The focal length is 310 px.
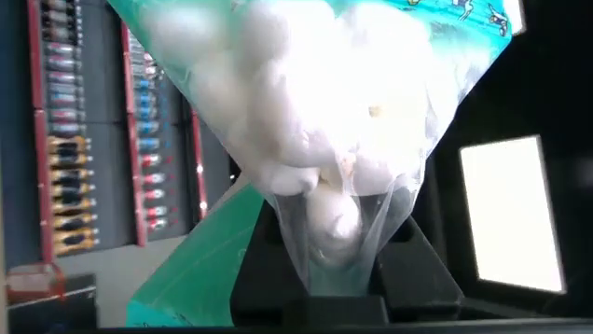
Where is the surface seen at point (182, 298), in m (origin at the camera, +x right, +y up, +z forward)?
(-0.041, -0.047, 0.109)

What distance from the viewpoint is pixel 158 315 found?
111mm

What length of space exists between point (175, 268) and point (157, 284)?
0.010 meters

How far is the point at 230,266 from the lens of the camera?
0.106 metres

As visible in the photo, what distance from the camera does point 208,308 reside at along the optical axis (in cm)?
10.6

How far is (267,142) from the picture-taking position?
7.3 cm

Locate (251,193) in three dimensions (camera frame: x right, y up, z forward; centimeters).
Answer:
(-1.7, -1.0, 11.2)

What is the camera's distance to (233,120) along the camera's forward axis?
0.077 metres

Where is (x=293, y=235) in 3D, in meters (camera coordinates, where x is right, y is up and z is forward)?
(-0.001, -0.017, 0.078)

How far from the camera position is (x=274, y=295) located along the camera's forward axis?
2.77 inches

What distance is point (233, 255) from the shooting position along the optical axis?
10.7cm

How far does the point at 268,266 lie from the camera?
7.7 cm

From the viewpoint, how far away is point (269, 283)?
73mm
